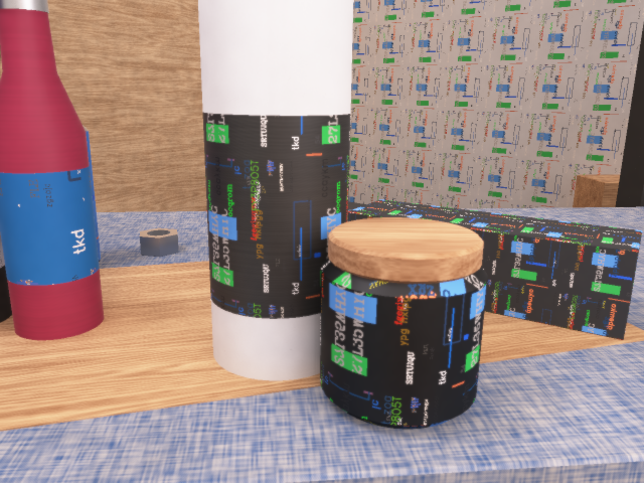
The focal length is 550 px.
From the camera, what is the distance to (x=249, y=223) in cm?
30.8

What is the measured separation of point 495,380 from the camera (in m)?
0.337

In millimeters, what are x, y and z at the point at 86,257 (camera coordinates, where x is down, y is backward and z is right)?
(11, -386, -164)

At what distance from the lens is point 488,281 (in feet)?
1.419

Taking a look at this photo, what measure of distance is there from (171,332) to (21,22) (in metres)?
0.221

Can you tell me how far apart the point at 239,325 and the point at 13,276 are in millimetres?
167

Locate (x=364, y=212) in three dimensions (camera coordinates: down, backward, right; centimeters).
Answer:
(-2.5, -48.1, 3.7)

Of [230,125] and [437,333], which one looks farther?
[230,125]

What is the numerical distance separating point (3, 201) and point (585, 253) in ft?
1.296

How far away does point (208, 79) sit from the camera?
0.995ft

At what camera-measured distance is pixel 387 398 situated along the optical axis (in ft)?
0.905

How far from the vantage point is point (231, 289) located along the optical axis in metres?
0.324

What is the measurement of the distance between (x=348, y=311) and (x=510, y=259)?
19.5 centimetres

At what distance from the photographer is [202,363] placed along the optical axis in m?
0.351

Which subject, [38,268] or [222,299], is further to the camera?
[38,268]

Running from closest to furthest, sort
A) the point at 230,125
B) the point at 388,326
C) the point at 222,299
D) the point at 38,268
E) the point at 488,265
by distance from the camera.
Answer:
the point at 388,326 → the point at 230,125 → the point at 222,299 → the point at 38,268 → the point at 488,265

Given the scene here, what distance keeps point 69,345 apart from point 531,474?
0.965 ft

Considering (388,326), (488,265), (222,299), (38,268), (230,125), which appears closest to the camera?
(388,326)

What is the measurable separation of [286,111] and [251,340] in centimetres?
13.4

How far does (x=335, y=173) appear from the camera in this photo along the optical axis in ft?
1.038

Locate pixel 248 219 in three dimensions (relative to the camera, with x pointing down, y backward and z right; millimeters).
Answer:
(-12, -308, -41)

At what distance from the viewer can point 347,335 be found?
27.9cm

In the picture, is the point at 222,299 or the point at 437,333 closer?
the point at 437,333
